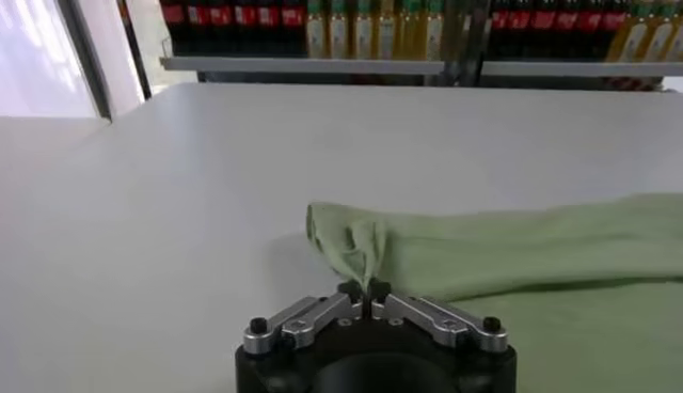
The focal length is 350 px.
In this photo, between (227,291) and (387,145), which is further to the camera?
(387,145)

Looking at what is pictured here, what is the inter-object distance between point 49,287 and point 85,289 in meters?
0.026

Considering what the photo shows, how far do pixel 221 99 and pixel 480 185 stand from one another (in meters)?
0.416

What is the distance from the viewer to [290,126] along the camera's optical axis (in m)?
0.479

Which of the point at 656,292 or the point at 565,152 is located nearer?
the point at 656,292

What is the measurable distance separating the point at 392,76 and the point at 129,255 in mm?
1188

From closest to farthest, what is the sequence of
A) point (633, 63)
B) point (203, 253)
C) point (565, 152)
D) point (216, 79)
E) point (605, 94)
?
1. point (203, 253)
2. point (565, 152)
3. point (605, 94)
4. point (633, 63)
5. point (216, 79)

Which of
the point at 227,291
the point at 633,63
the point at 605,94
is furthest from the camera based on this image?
the point at 633,63

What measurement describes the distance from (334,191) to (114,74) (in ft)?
6.327

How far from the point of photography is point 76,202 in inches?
12.84

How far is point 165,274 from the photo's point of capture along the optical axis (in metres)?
0.254

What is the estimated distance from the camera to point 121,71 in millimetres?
1759

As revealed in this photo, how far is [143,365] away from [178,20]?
112.3cm

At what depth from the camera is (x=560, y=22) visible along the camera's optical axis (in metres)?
1.051

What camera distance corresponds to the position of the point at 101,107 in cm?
181.1

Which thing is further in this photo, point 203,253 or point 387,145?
point 387,145

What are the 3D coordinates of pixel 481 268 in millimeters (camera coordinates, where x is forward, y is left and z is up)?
(259, -103, -49)

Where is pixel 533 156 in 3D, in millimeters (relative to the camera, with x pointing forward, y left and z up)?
(419, -229, 55)

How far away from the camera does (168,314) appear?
0.227m

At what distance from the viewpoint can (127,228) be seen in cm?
29.7

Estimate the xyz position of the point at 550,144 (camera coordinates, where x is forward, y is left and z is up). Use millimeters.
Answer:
(448, -267, 74)

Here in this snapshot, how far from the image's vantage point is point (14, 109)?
6.038 ft

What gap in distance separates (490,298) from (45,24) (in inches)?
87.46
